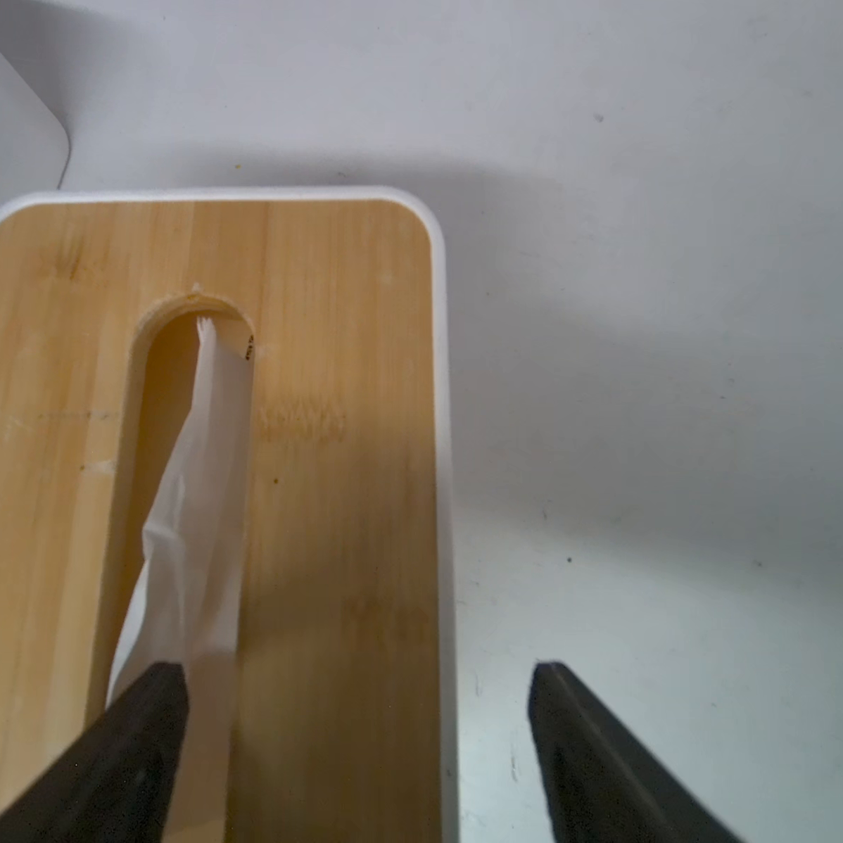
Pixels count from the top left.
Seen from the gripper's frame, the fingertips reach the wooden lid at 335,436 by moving 0.4 centimeters left, 3.8 centimeters up and 2.9 centimeters forward.
